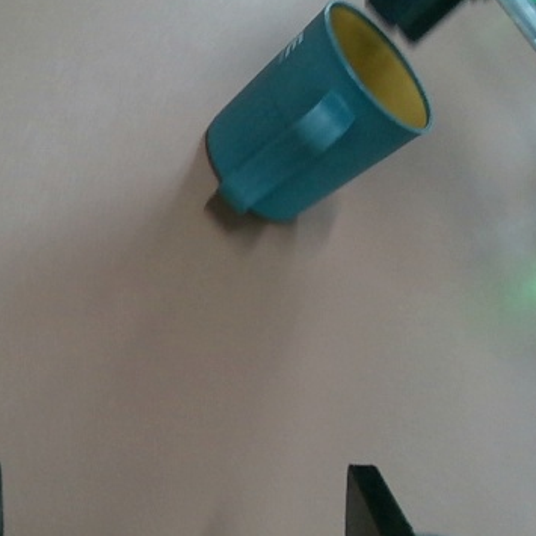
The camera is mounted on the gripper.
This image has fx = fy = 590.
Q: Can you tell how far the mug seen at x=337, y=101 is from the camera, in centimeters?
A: 26.5
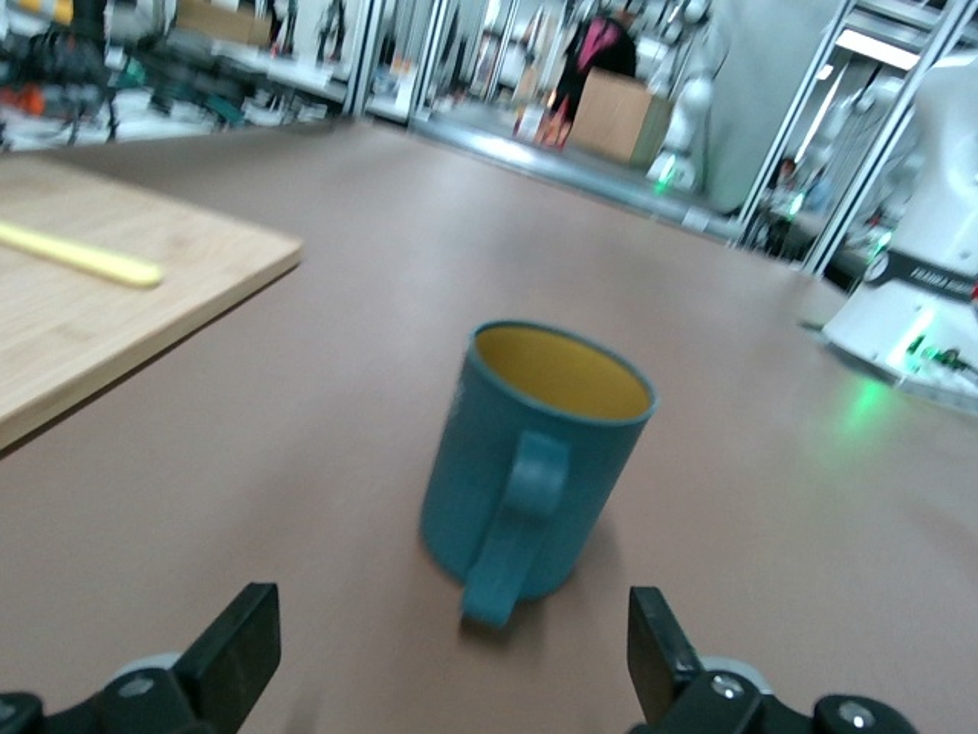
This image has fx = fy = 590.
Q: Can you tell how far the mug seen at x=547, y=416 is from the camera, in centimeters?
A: 20.3
